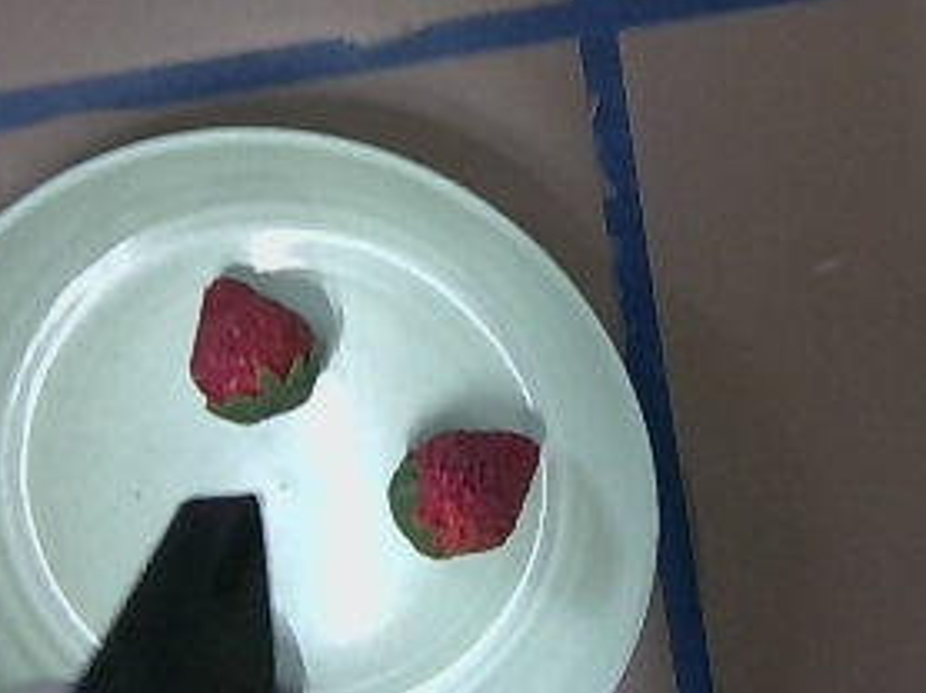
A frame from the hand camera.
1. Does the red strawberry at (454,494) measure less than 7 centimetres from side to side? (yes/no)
Yes.
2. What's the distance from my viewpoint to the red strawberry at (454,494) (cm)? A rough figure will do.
38 centimetres or so.
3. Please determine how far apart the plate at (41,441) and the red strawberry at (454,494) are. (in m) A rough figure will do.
They're about 0.11 metres apart.
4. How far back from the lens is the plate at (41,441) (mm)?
About 405 millimetres from the camera.
